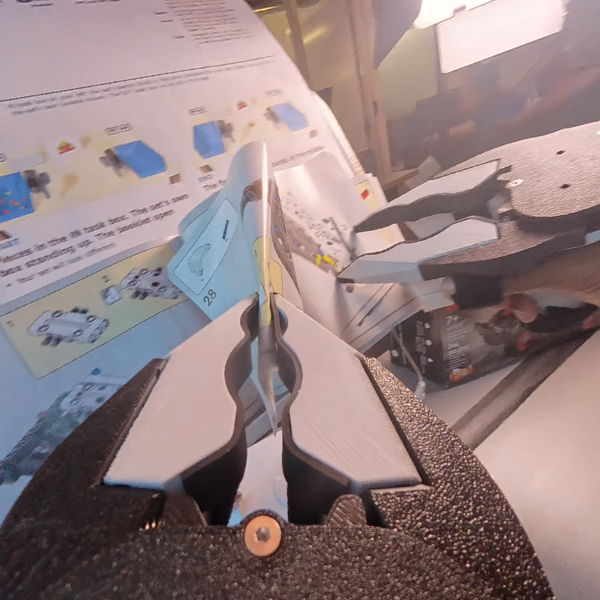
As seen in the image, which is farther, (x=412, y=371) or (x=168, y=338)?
(x=412, y=371)

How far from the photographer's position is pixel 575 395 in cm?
35.1

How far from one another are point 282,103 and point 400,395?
275mm

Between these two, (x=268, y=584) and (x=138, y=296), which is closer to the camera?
(x=268, y=584)

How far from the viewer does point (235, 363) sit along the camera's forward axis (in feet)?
0.314

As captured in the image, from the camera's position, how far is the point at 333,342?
0.104 metres

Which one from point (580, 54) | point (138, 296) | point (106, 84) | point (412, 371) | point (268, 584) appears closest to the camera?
point (268, 584)

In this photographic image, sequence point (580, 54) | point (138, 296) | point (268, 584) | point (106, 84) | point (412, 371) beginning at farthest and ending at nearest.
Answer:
point (412, 371) → point (106, 84) → point (138, 296) → point (580, 54) → point (268, 584)

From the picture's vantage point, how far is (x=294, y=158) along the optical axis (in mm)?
274

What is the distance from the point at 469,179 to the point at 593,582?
28.0 centimetres

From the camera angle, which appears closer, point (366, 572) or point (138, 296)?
point (366, 572)

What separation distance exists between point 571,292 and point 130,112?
0.302m

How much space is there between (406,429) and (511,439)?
0.323m

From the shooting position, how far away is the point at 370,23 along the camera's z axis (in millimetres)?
4205

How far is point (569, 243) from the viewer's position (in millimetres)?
169

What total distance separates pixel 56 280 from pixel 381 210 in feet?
0.742

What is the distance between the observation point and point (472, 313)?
363mm

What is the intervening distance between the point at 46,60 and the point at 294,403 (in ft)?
0.897

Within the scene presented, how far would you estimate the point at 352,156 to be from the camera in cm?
30.8

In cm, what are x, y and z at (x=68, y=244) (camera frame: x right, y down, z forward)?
(-13.5, -3.1, 18.1)

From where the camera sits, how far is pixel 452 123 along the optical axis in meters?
0.498

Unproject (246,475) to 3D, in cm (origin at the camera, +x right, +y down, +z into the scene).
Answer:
(-6.1, 20.1, 34.1)

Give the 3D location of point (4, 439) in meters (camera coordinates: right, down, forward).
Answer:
(-0.148, 0.071, 0.142)
